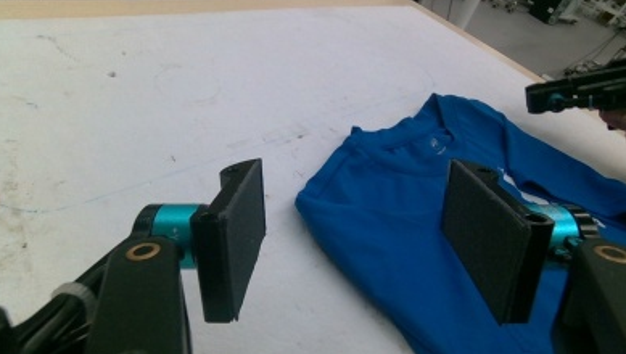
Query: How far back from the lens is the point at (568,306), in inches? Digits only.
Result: 2.7
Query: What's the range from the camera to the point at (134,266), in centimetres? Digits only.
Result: 6.4
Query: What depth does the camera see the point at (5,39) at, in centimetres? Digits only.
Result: 26.9
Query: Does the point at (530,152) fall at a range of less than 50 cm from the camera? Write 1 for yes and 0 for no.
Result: 1
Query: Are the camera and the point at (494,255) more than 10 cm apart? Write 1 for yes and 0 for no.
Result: 0
